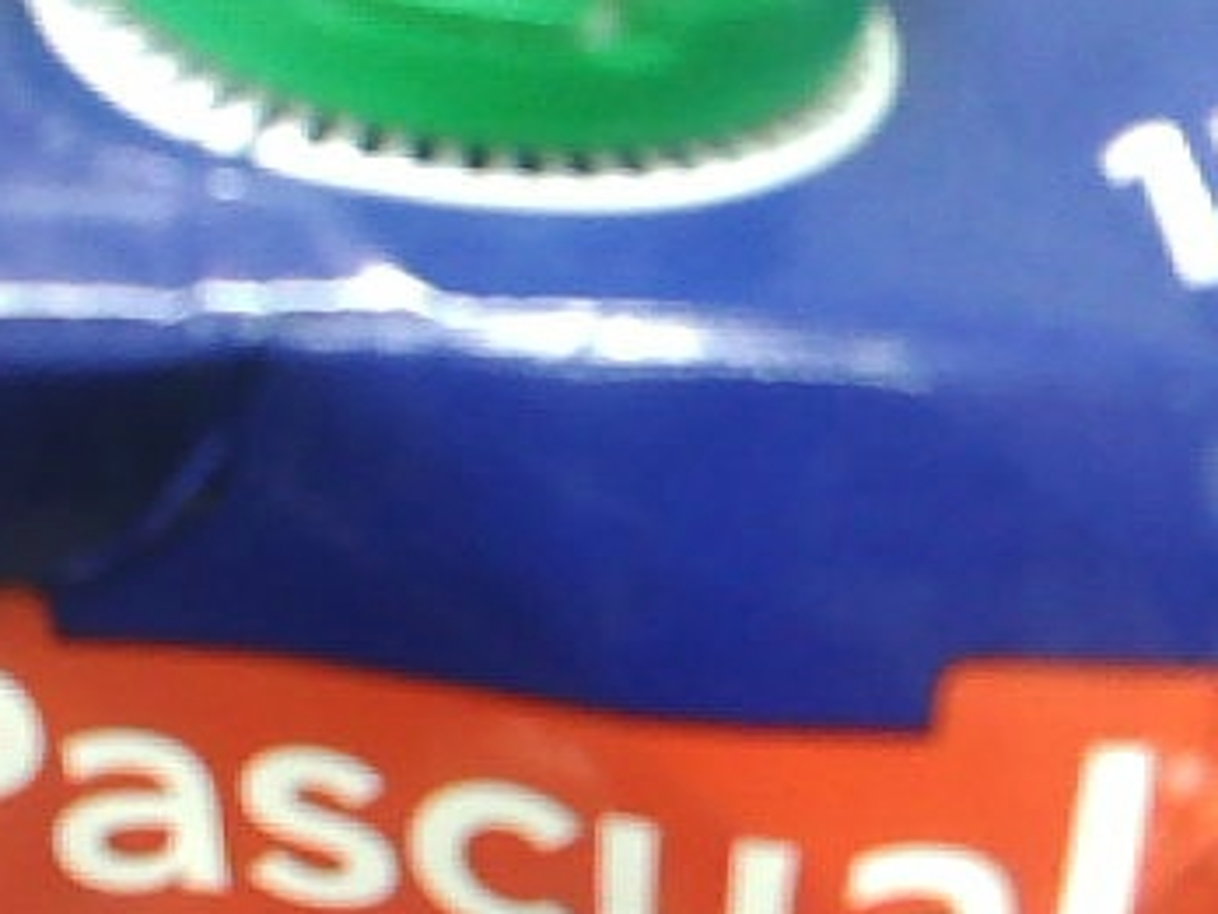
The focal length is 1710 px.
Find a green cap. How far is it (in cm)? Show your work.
Position in the image: (463, 12)
Endpoints: (176, 57), (855, 57)
Apparent span = 855 − 176 = 679 px
True span ≈ 2.1 cm
Distance = focal length × true span / apparent span = 1710 × 2.1 / 679 = 5.3 cm
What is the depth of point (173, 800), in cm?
5.8
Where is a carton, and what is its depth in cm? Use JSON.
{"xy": [498, 817], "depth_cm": 5.6}
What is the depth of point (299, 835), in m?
0.058
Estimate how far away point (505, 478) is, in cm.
4.9
